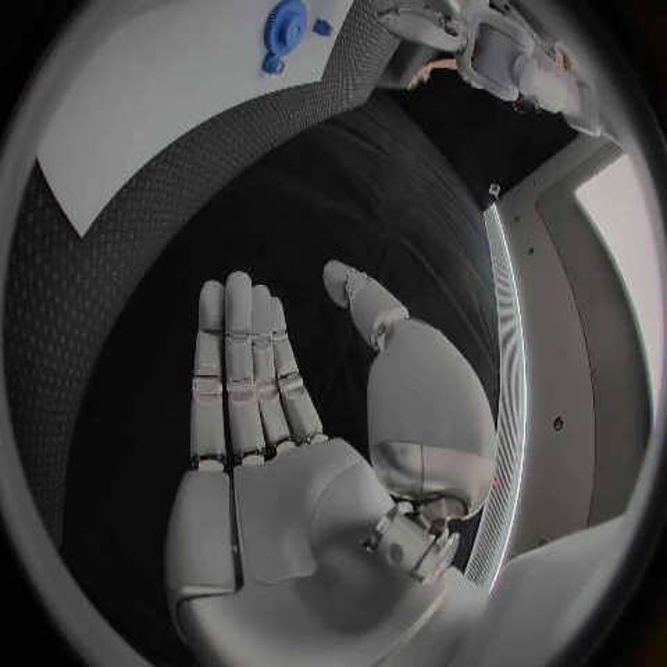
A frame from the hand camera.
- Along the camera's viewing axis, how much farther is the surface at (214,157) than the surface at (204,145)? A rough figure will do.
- 0.03 m.
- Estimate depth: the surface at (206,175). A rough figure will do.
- 0.18 m.
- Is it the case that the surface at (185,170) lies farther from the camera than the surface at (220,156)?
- No.
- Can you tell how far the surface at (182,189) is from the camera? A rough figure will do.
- 0.16 m.
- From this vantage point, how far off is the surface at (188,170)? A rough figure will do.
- 0.15 m.
